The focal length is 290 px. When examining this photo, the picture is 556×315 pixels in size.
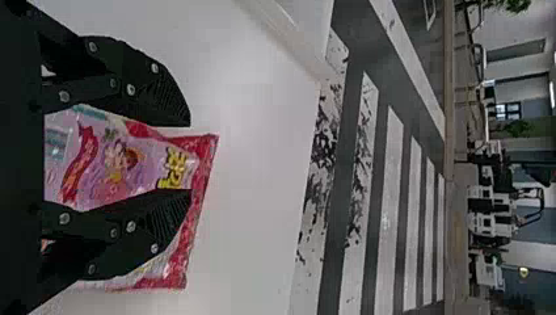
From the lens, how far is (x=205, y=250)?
1.248 ft

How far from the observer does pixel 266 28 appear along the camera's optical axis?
0.50 meters

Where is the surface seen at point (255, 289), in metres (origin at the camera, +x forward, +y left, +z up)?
(0.447, 0.043, -0.210)

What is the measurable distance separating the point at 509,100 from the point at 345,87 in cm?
1277.9

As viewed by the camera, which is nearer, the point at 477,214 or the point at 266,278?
the point at 266,278

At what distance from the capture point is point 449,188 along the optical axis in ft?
19.22

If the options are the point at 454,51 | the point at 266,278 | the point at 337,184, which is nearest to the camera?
the point at 266,278

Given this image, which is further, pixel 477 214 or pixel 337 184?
pixel 477 214

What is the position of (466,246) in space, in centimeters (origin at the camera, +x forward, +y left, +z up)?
(622.8, -405.0, -198.2)

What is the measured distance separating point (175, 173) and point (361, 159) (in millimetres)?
2440

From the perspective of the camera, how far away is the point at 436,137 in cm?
523.3

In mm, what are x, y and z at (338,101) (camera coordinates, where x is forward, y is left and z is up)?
(2302, -456, 441)

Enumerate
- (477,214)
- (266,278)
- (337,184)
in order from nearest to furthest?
(266,278) < (337,184) < (477,214)

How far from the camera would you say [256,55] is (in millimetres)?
476

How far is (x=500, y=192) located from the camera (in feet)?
26.60

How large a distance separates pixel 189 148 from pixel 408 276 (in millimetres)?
3964

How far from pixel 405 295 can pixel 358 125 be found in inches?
90.69

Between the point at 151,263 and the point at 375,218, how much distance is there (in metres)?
2.78

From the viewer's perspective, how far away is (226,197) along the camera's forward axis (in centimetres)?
41.3

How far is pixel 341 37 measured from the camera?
7.869 feet

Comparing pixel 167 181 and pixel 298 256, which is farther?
pixel 298 256

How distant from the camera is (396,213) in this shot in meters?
3.31

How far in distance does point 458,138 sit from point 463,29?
10.944 feet
